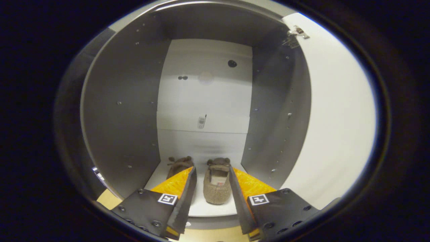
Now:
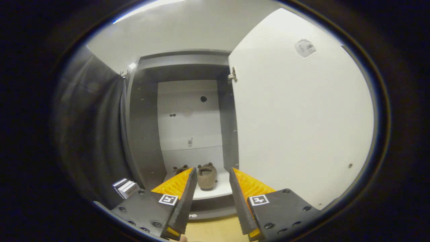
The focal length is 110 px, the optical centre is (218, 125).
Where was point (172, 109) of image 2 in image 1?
[183, 70]
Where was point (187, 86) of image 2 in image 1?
[212, 46]
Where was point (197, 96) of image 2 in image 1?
[224, 59]
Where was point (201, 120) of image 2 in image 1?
[225, 92]
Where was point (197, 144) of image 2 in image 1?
[212, 126]
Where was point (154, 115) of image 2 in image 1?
[156, 75]
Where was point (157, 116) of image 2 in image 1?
[160, 76]
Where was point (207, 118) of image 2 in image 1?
[233, 89]
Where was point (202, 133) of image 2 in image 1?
[222, 111]
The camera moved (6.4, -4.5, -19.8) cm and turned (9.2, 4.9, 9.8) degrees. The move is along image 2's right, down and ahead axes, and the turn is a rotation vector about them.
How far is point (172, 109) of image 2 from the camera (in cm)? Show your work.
Match in image 1: (183, 70)
Lens distortion: too large to triangulate
Depth: about 55.4 cm
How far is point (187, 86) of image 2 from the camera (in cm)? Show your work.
Match in image 1: (212, 46)
Lens distortion: too large to triangulate
Depth: about 57.8 cm
